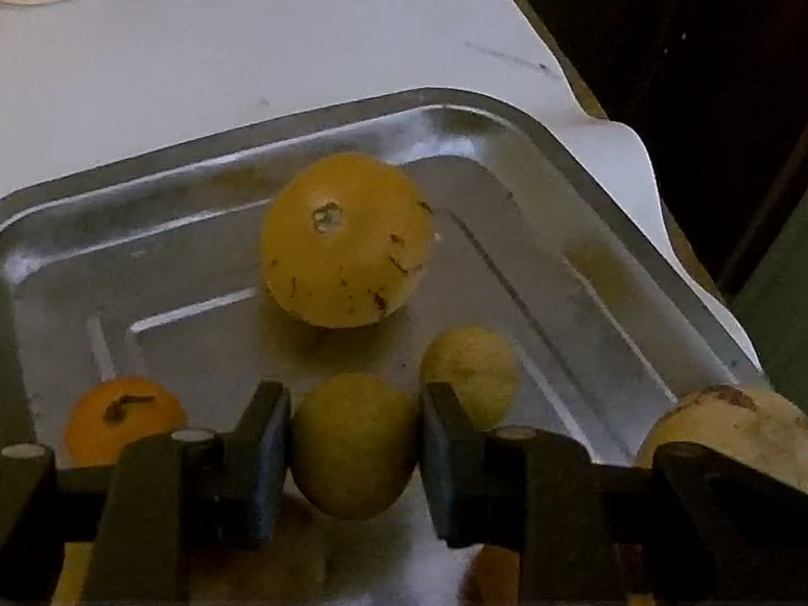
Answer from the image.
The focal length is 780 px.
Sliding the steel tray at (3,242) over to the small yellow-green fruit at (355,441) would move it in the image in this vertical direction: down.
Horizontal move in the image needed to bring the big yellow fruit at (348,240) to the steel tray at (3,242): left.
Sliding the big yellow fruit at (348,240) over to the small yellow-green fruit at (355,441) would move it in the image in this vertical direction: down.
toward the steel tray at (3,242), the camera-relative depth direction for the small yellow-green fruit at (355,441): farther
the small yellow-green fruit at (355,441) is the destination; in depth from the camera, the big yellow fruit at (348,240) goes closer
The side of the image the steel tray at (3,242) must move toward to reach the small yellow-green fruit at (355,441) is the right.
